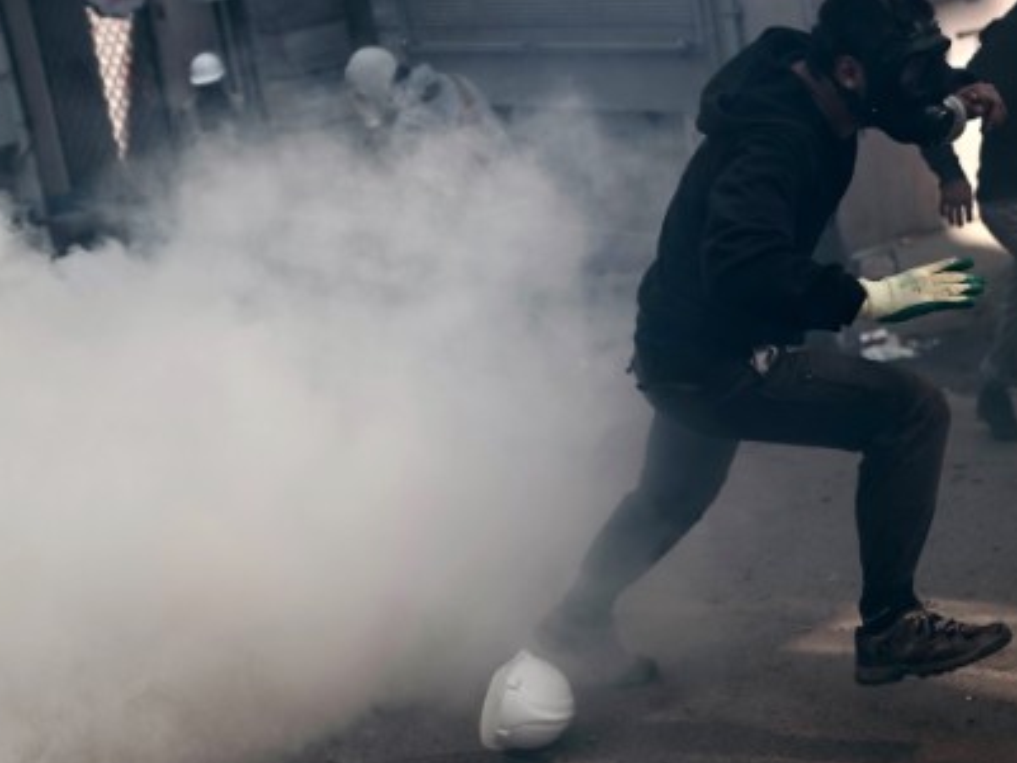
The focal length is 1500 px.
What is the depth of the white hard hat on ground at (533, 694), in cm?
403.1
